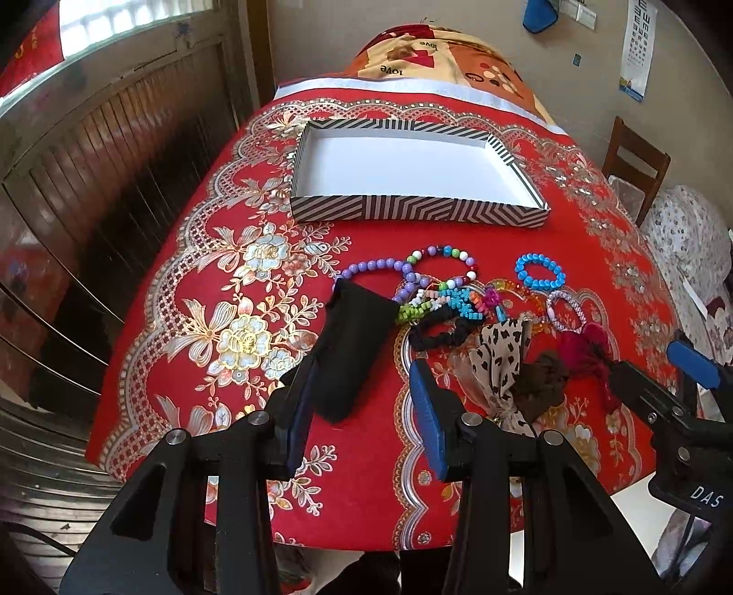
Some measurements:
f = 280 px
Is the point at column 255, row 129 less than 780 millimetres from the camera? yes
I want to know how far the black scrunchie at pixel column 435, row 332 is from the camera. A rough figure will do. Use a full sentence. From where the picture was taken, the black scrunchie at pixel column 435, row 332 is about 243 millimetres away.
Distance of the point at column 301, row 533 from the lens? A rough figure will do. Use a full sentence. The camera is separated from the point at column 301, row 533 by 149 millimetres.
